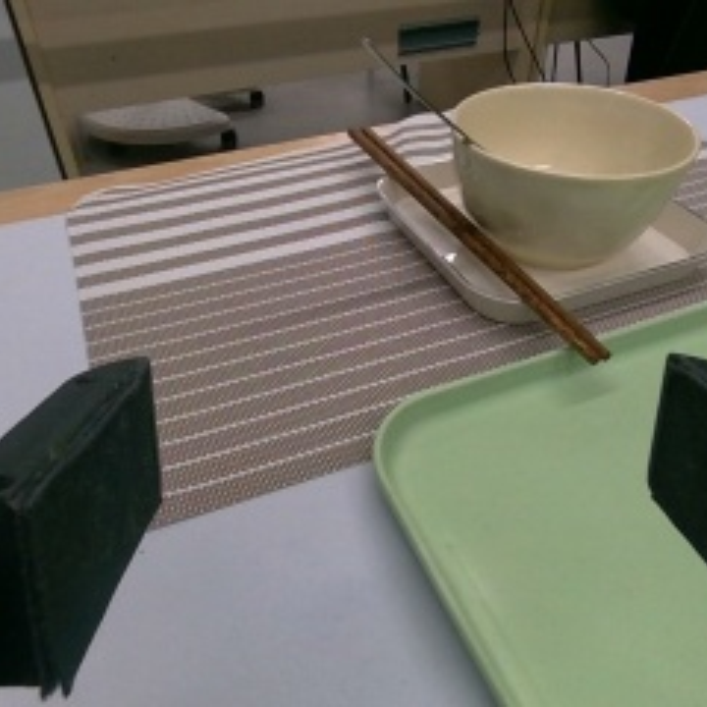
> Compared to 49 mm, is the cream bowl wider?
A. Yes B. No
A
> What's the as-the-crow-flies distance from the chopstick located at (x=484, y=248) to the cream bowl located at (x=617, y=148)?
A. 46 mm B. 114 mm C. 73 mm
B
> What's farther from the viewpoint: the metal spoon or the cream bowl?
A. the metal spoon B. the cream bowl
A
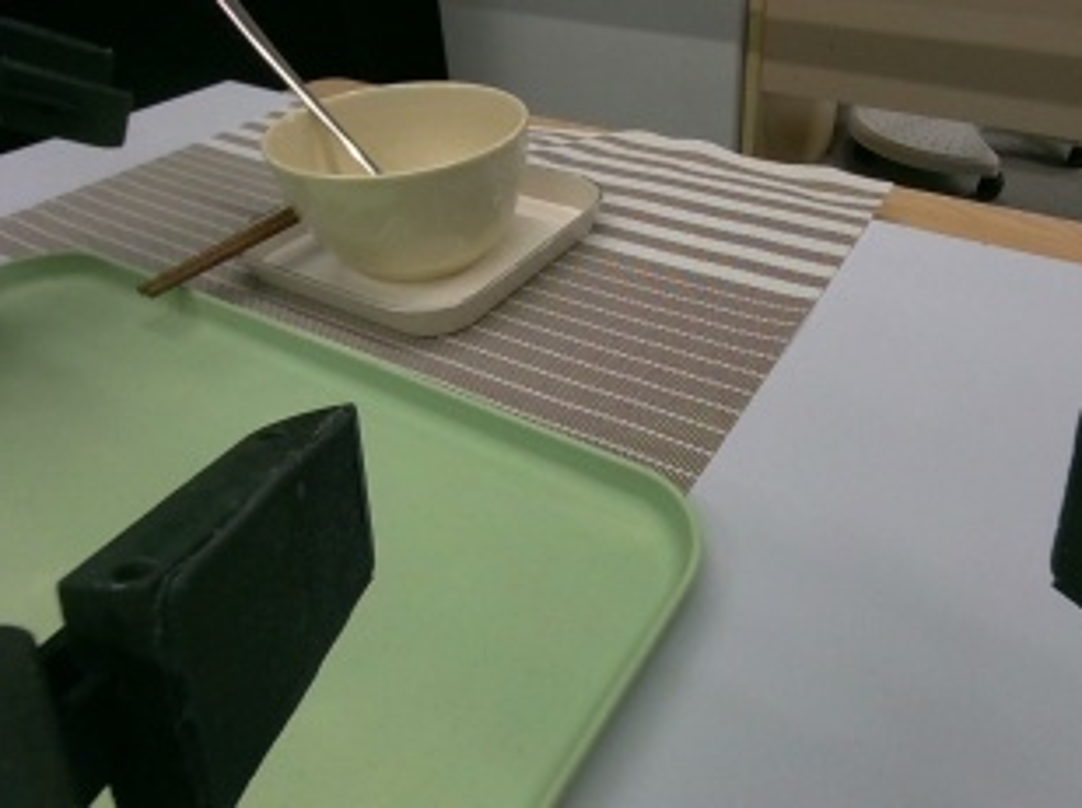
> Compared to 60 mm, is the bowl wider?
A. No B. Yes
B
> What's the as-the-crow-flies distance from the white dish located at (x=428, y=309) to the striped placemat located at (x=625, y=351)?
A. 207 mm B. 85 mm C. 323 mm D. 133 mm
B
